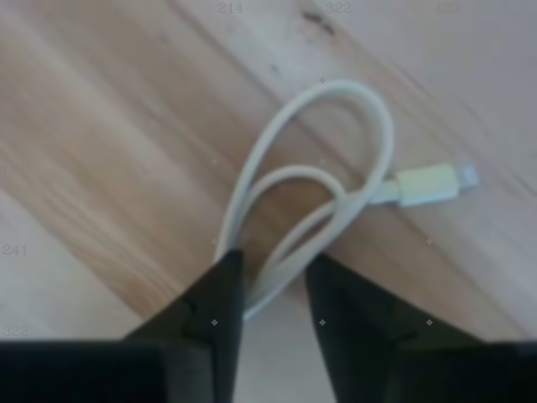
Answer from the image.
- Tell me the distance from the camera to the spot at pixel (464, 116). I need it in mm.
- 102 mm
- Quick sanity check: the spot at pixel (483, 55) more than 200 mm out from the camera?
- no
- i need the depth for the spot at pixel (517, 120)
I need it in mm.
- 102 mm
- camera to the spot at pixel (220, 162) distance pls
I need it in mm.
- 104 mm
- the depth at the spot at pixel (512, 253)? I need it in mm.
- 106 mm
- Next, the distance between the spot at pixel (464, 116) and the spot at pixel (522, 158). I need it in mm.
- 19 mm
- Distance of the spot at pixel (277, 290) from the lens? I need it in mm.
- 107 mm
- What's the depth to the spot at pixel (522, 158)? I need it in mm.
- 103 mm
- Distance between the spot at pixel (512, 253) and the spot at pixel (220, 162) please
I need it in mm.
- 85 mm
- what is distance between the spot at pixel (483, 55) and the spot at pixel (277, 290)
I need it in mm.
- 84 mm
